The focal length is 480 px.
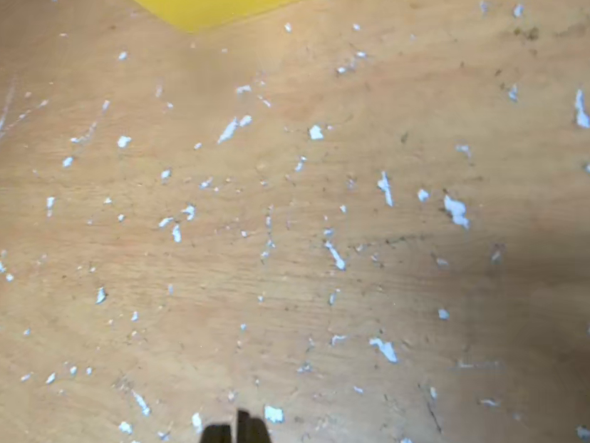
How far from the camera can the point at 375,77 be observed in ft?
0.635

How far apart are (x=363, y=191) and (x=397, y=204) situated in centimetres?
1.4

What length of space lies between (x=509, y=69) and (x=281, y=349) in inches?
4.87

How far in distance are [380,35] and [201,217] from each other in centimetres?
10.7

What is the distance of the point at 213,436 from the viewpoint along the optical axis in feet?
0.300

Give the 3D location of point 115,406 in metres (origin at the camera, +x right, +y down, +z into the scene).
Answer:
(-0.088, 0.082, 0.228)

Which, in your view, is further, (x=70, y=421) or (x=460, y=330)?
(x=70, y=421)

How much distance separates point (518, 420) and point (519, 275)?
3.9 centimetres

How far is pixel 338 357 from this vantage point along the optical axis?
18.2 centimetres

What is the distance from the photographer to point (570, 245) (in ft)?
0.515

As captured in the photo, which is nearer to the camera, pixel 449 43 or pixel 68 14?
pixel 449 43

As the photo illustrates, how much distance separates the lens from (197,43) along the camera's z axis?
242mm

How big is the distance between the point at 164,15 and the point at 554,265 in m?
0.187

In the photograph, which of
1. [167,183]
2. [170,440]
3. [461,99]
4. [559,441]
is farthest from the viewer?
[167,183]

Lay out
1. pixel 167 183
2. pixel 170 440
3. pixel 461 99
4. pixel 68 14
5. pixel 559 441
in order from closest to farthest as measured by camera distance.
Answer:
1. pixel 559 441
2. pixel 461 99
3. pixel 170 440
4. pixel 167 183
5. pixel 68 14

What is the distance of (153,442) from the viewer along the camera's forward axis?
0.701 feet

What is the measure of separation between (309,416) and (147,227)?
114mm

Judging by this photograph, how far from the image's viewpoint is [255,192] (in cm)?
21.0

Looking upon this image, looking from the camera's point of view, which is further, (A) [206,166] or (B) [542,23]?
(A) [206,166]

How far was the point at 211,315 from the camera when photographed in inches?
8.28

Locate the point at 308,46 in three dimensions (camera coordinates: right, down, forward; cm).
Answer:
(0.5, -7.3, 21.1)

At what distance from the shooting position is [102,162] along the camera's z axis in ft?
0.858

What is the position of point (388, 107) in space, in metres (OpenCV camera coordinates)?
(0.035, -0.042, 0.189)
